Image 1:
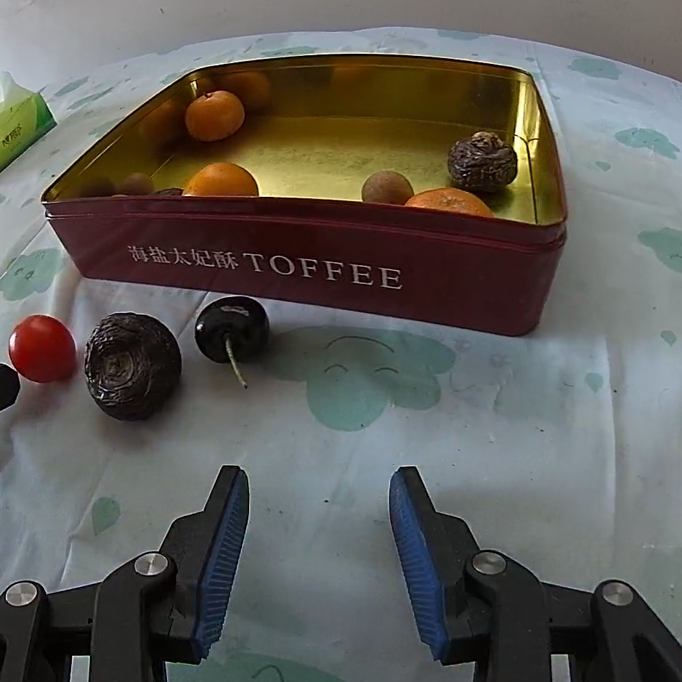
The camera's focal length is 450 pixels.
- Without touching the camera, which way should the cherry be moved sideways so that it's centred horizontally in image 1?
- right
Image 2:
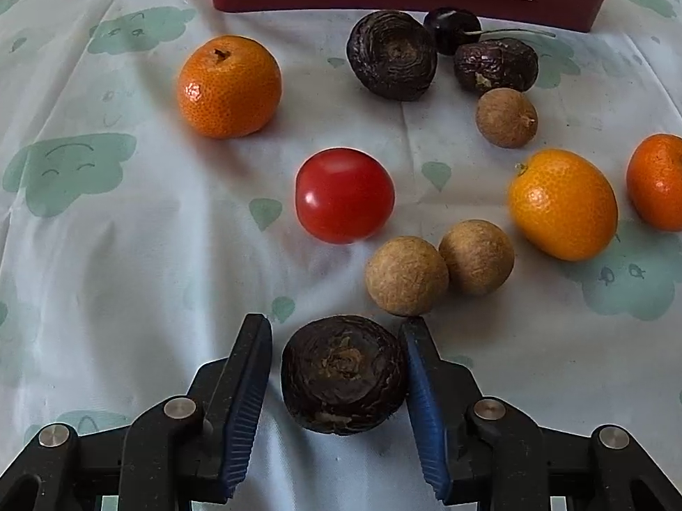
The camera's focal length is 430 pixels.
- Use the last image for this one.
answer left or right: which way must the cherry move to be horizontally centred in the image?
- left
